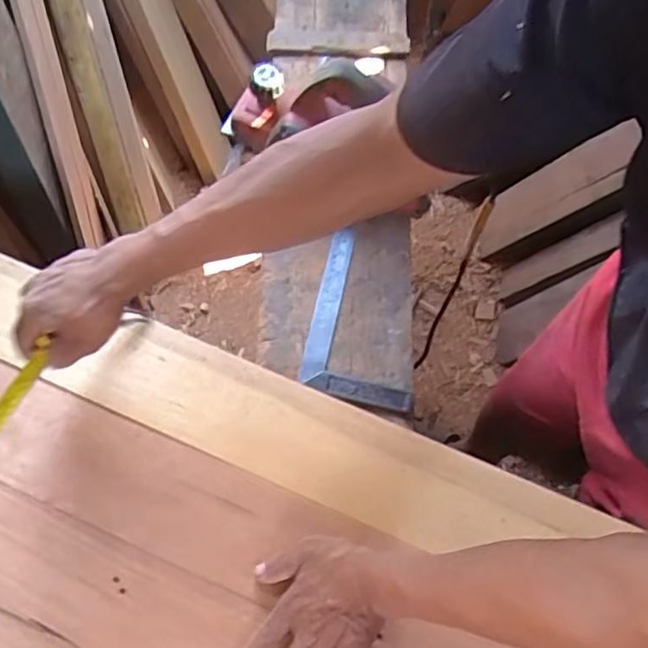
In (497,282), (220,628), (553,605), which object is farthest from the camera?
(497,282)

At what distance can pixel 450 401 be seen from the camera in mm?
1376

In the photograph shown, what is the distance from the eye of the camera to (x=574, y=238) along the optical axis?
49.84 inches

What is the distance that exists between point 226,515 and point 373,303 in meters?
0.302

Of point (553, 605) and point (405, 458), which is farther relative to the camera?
point (405, 458)

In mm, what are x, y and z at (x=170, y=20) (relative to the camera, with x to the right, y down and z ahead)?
(-287, -565, 1184)

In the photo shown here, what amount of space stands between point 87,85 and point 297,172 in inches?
27.14

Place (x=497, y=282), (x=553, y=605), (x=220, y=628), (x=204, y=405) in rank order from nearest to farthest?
1. (x=553, y=605)
2. (x=220, y=628)
3. (x=204, y=405)
4. (x=497, y=282)

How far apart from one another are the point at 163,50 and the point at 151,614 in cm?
99.8

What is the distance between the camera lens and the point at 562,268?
131.6 cm

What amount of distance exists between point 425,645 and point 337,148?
480mm

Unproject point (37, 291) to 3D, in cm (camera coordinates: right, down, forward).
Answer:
(-24.8, -2.9, 54.0)

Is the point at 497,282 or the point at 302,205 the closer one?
the point at 302,205

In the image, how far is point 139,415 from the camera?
0.682 metres

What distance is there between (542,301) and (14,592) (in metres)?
1.059

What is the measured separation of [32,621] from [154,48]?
98.3cm

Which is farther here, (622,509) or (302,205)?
(622,509)

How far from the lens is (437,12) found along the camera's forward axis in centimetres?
155.1

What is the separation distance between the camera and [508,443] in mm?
1121

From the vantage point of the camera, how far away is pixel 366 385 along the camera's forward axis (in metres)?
0.741

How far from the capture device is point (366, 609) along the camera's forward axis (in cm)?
59.6

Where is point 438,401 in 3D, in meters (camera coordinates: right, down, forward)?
(0.242, 0.165, 1.381)

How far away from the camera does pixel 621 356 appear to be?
0.669m
